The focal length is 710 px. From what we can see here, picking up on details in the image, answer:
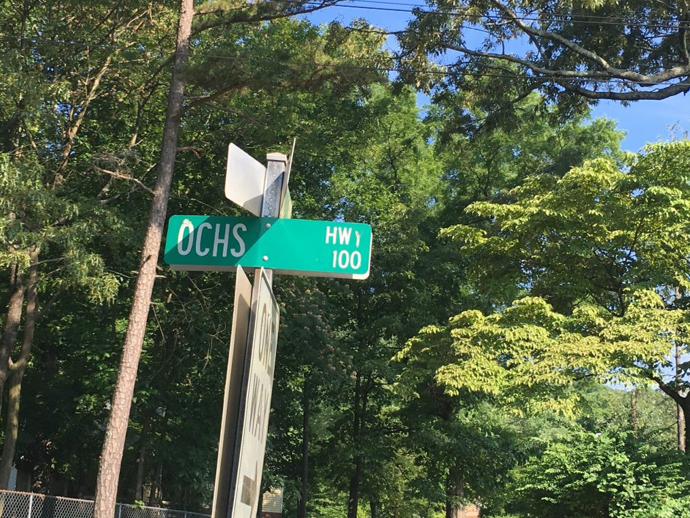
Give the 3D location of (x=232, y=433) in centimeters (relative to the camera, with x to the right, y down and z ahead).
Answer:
(-32, 50, 205)

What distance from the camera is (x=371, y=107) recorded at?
1810 cm

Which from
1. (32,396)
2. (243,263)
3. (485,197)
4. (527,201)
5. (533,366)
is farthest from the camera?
(485,197)

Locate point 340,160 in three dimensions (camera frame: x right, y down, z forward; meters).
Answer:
(-0.11, -2.58, 18.67)

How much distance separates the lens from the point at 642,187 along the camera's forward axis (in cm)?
1439

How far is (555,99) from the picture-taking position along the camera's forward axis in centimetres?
1735

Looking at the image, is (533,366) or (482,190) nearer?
(533,366)

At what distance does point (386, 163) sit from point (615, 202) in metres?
12.9

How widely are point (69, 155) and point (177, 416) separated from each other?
7077 mm

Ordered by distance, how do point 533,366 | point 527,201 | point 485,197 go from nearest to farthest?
point 533,366 → point 527,201 → point 485,197

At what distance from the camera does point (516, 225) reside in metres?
15.8

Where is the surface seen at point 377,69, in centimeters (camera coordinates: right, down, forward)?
(68, -394, 1488)

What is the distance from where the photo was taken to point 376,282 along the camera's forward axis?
23.8 metres

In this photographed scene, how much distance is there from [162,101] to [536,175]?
11.3 metres

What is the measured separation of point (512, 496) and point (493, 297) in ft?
17.9

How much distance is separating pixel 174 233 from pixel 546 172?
1940 centimetres

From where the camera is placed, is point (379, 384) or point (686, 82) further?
point (379, 384)

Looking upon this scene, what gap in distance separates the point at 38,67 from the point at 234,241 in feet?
41.8

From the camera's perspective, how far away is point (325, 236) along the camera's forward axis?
2.97m

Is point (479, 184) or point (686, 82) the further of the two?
point (479, 184)

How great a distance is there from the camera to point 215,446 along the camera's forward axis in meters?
17.8

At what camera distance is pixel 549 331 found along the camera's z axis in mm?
14922

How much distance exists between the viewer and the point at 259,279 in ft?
7.53
